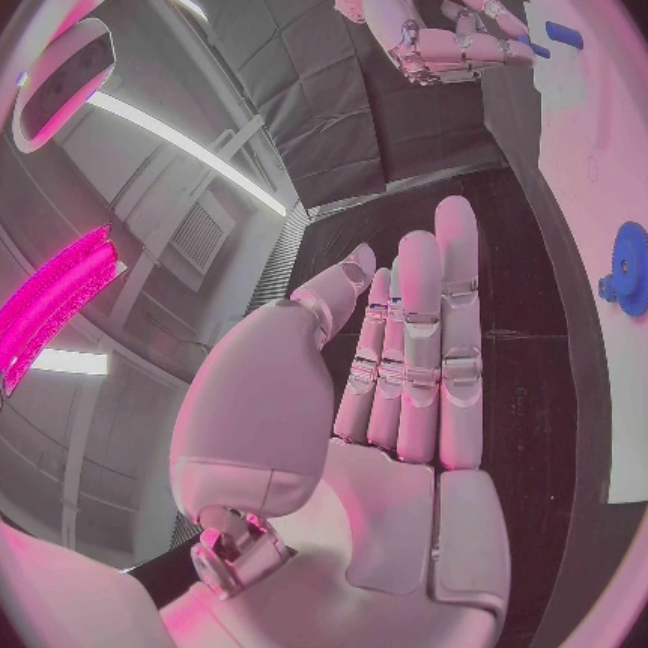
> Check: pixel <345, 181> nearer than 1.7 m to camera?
Yes
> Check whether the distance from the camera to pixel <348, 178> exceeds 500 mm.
Yes
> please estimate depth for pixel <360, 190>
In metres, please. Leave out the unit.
1.089
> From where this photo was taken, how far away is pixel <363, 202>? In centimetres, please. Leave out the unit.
109.3
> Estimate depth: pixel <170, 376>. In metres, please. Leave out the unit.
1.327
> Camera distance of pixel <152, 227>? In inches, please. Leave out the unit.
47.8
